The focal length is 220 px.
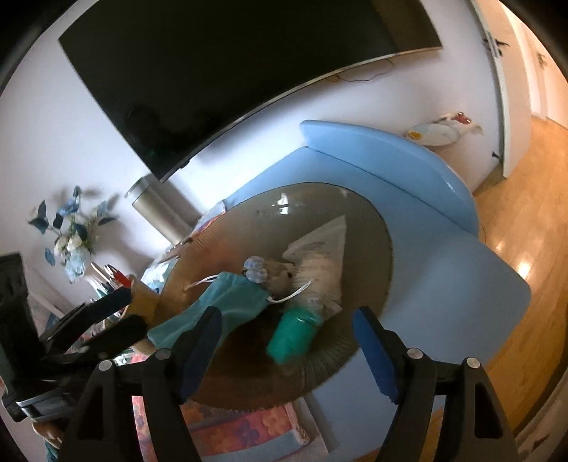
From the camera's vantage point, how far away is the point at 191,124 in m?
0.345

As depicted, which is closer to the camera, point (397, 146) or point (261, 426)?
point (261, 426)

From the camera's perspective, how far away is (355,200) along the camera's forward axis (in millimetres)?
221

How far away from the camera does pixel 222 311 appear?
20.5cm

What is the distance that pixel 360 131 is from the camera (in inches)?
11.36

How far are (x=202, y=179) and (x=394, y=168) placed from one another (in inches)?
17.52

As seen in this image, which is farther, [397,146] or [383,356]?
[397,146]

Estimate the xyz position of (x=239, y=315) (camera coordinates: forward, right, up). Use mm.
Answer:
(206, -47, -62)

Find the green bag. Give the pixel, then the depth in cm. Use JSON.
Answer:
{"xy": [236, 299], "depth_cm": 21.6}

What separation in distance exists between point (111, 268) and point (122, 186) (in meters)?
0.350

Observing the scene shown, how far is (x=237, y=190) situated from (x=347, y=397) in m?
0.533

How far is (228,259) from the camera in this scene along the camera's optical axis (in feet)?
0.990

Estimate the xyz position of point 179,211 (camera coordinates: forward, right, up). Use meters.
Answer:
(0.533, -0.287, 0.109)

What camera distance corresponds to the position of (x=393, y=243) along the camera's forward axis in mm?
241

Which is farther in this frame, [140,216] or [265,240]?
[140,216]

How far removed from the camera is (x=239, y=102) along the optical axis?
1.149 feet

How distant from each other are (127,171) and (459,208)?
2.155 ft

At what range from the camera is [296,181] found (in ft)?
1.435
